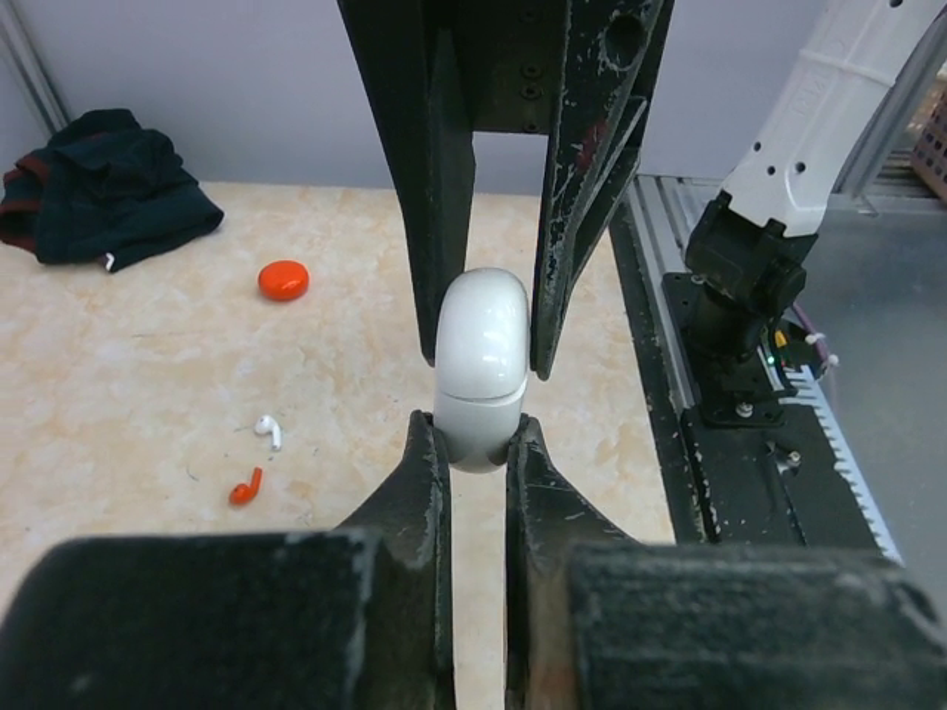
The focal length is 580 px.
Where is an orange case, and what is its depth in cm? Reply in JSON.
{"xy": [283, 278], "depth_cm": 56.6}
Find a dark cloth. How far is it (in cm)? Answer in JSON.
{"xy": [104, 185], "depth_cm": 61.0}
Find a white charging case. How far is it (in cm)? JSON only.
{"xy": [481, 370], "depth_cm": 12.1}
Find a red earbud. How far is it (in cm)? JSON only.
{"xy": [244, 488], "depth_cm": 41.7}
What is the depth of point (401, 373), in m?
0.51
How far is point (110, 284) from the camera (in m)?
0.58
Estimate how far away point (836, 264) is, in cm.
64.5
